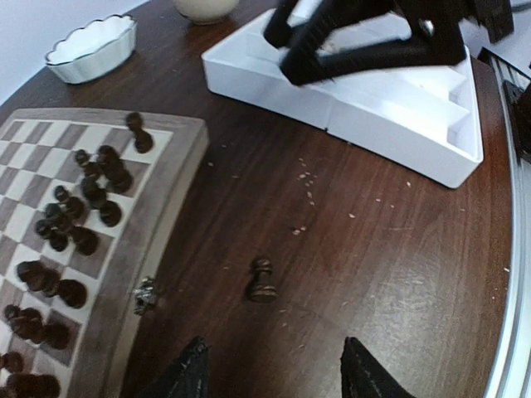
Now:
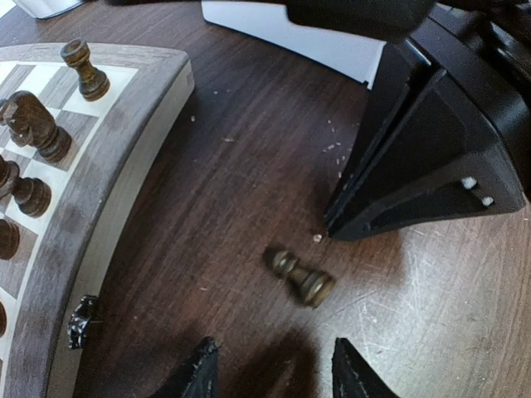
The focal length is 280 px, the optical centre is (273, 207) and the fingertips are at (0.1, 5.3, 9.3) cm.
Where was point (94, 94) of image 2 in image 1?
[144, 149]
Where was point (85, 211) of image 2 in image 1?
[147, 222]
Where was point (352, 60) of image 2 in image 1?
[314, 115]
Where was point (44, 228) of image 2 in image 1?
[119, 233]
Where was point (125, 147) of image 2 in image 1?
[171, 183]
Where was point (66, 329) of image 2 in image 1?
[134, 299]
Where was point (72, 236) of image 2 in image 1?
[139, 238]
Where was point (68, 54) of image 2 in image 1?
[131, 122]
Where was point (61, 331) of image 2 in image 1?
[130, 300]
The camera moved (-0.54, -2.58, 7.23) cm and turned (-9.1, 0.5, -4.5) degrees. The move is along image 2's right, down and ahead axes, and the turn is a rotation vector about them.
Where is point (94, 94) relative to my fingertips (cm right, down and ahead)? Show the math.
Match in image 1: (144, 149)
Lens distortion: too large to triangulate
Depth by eye ≈ 11.2 cm
Right of the camera ≈ -8.9 cm
Down from the camera ≈ -5.6 cm
Offset = (right, down, depth) - fingertips = (-8.9, -5.6, 11.2) - (0.1, 5.3, 9.3) = (-9.0, -10.9, 1.9) cm
Between the fingers? no
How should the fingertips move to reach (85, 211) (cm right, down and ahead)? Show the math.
Match in image 1: (147, 222)
Lens distortion: too large to triangulate
Depth by eye ≈ 9.6 cm
Right of the camera ≈ -7.6 cm
Down from the camera ≈ 0.1 cm
Offset = (right, down, depth) - fingertips = (-7.6, 0.1, 9.6) - (0.1, 5.3, 9.3) = (-7.7, -5.2, 0.3) cm
Between the fingers? no
